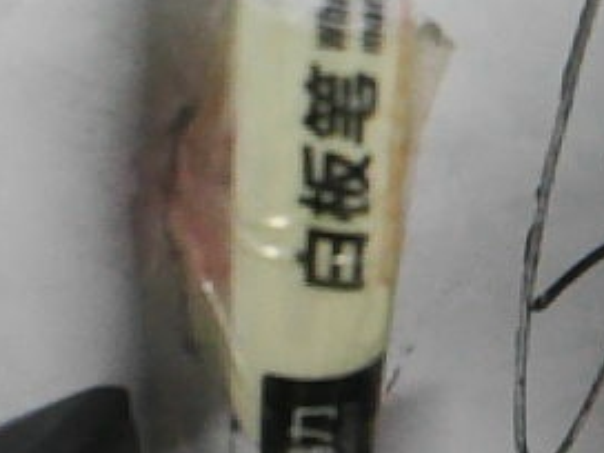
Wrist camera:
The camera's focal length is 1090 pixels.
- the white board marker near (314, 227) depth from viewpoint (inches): 4.2
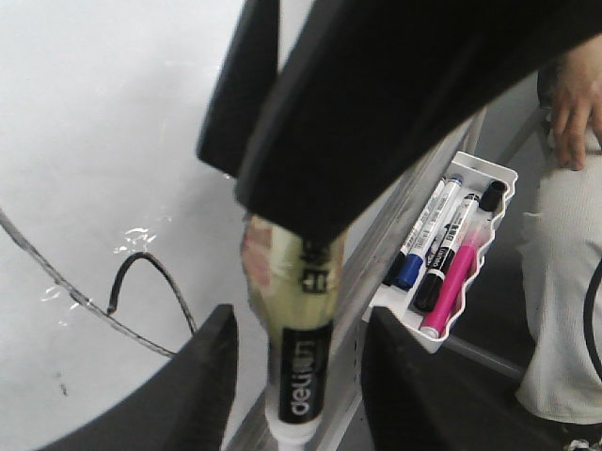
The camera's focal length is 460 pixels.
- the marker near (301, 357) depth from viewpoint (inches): 3.8
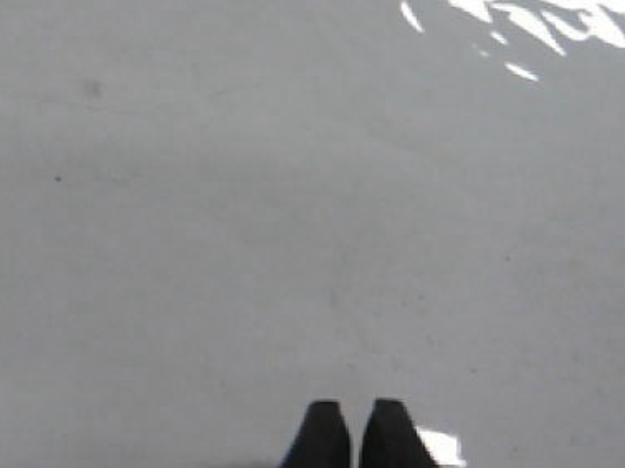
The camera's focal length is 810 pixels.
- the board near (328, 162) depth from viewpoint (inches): 6.2
